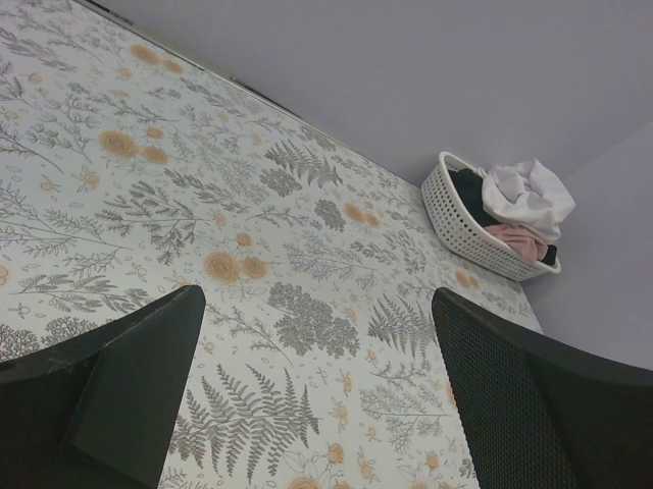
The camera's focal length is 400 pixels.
Query: For this photo, is the spot at [542, 293] or the spot at [624, 22] closer to the camera?
Result: It's the spot at [624, 22].
Query: How much distance separates the camera from the spot at [192, 55]?
Result: The camera is 650 mm from the spot at [192, 55].
Query: If you stretched a string from the spot at [111, 262] straight to the spot at [521, 30], how long would it be?
Result: Around 731 mm.
Query: How far is the spot at [111, 262] from where the picture was taken?
Result: About 361 mm from the camera.
Query: Depth of the spot at [395, 96] from the viewer?
Result: Its depth is about 758 mm.
